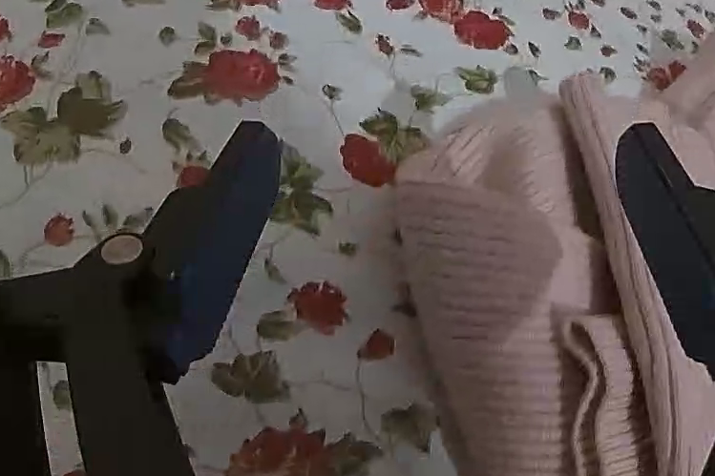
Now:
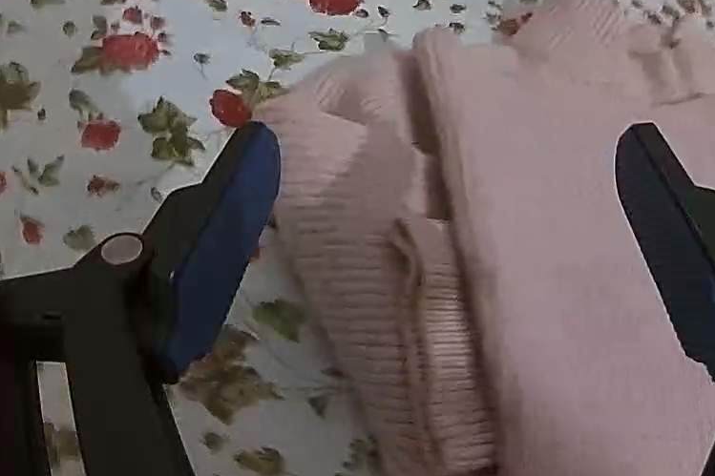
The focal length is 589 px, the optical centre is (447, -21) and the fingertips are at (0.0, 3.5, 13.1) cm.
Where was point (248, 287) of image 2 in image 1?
[374, 389]
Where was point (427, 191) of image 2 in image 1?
[592, 280]
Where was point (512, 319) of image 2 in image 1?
[681, 431]
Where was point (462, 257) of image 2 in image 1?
[637, 363]
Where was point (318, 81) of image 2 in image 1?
[464, 130]
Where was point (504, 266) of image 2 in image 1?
[677, 372]
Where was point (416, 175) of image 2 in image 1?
[579, 260]
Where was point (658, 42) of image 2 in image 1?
out of view
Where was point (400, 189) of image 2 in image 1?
[557, 270]
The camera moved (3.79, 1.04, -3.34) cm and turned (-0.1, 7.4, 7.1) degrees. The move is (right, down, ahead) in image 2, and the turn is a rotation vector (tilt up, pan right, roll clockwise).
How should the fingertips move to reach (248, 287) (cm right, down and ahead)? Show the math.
Same point in image 1: (374, 389)
Lens distortion: too large to triangulate
Estimated depth ≈ 14.4 cm
Right of the camera ≈ -5.7 cm
Down from the camera ≈ 8.8 cm
Offset = (right, down, depth) − fingertips = (-5.7, 8.8, 14.4) − (0.0, 3.5, 13.1) = (-5.7, 5.3, 1.3) cm
Would closing now pinch that exact spot? no
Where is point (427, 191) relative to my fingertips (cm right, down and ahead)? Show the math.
Same point in image 1: (592, 280)
Lens distortion: too large to triangulate
Estimated depth ≈ 16.4 cm
Right of the camera ≈ -0.6 cm
Down from the camera ≈ 6.2 cm
Offset = (right, down, depth) − fingertips = (-0.6, 6.2, 16.4) − (0.0, 3.5, 13.1) = (-0.6, 2.7, 3.3) cm
Would closing now pinch that exact spot? no
